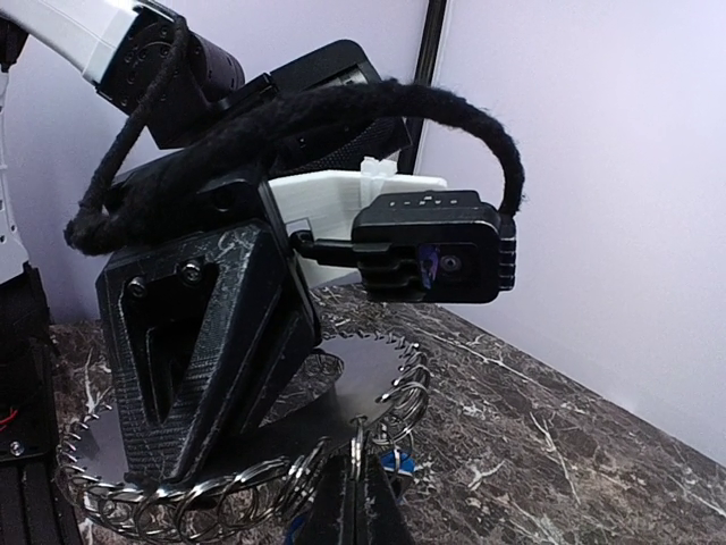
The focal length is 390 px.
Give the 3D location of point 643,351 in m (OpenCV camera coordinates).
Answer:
(0.490, 0.130, 0.517)

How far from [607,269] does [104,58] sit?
708mm

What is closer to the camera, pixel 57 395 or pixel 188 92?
pixel 188 92

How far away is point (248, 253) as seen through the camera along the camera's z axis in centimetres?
10.9

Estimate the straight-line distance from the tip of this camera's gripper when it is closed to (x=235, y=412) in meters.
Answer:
0.036

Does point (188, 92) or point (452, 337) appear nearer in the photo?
point (188, 92)

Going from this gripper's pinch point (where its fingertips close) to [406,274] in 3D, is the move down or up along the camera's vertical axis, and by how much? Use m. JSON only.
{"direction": "up", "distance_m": 0.052}

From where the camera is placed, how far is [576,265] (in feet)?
1.987

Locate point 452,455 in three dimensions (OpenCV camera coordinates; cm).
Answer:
(11.1, 20.2, 39.1)

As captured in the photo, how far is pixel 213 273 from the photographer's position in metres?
0.111

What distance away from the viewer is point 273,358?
11.8 cm

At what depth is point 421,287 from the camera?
0.133 m

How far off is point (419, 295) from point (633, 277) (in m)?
0.592

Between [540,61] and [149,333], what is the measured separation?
767 mm

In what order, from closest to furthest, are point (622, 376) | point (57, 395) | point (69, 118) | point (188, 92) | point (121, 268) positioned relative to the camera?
1. point (121, 268)
2. point (188, 92)
3. point (57, 395)
4. point (69, 118)
5. point (622, 376)

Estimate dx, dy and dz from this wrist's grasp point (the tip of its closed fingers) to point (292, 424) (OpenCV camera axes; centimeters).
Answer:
(-1.7, -1.0, 0.9)

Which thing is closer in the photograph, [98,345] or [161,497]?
[161,497]

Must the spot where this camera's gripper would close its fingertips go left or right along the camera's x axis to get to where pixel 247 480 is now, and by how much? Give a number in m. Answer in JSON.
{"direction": "left", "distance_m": 0.023}

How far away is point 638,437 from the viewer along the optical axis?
1.453 feet

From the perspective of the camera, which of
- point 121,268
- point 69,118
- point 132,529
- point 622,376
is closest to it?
point 132,529

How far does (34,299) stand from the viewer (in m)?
0.281

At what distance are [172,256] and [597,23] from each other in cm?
76.7

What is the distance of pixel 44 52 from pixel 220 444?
1.897 ft

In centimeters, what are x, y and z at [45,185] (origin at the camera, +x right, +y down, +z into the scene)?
(-43.6, -12.5, 42.6)

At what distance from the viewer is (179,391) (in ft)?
0.296

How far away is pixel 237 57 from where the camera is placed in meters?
0.540

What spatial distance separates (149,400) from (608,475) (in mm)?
516
